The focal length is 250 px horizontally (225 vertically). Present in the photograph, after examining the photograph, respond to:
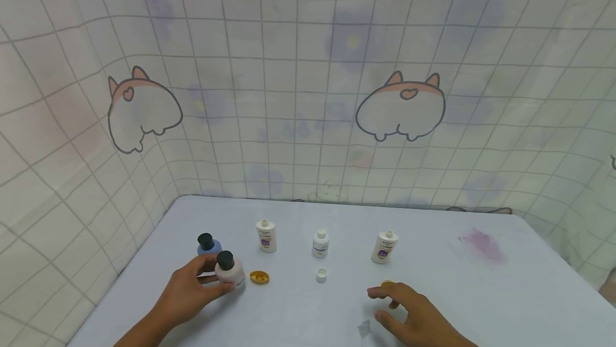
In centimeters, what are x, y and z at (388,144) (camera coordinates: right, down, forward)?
(20.0, -8.2, 62.2)

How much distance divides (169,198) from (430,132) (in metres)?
0.725

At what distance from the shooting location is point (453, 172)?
676 mm

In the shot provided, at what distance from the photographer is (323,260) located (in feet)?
1.908

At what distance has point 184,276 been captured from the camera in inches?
16.31

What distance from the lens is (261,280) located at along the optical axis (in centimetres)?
53.3

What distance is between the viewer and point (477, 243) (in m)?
0.628

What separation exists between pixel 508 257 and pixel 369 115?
1.639 feet

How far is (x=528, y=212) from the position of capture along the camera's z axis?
2.377 feet

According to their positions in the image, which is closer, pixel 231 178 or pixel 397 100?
pixel 397 100

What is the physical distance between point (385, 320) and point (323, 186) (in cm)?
40.4

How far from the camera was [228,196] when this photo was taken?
0.757m

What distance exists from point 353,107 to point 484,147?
35.5 cm

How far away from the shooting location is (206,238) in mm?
516

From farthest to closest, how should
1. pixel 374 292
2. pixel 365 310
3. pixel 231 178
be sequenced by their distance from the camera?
pixel 231 178 > pixel 365 310 > pixel 374 292

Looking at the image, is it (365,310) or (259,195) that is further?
(259,195)

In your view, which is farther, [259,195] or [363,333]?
[259,195]

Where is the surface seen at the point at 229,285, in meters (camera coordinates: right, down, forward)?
(-0.145, 0.228, 0.456)

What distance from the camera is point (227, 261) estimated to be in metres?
0.448

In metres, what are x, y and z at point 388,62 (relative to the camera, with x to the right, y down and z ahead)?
(0.166, -0.253, 0.512)

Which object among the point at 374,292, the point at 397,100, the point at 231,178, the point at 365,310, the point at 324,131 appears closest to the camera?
the point at 374,292

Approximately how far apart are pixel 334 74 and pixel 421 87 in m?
0.191

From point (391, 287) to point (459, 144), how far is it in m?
0.429
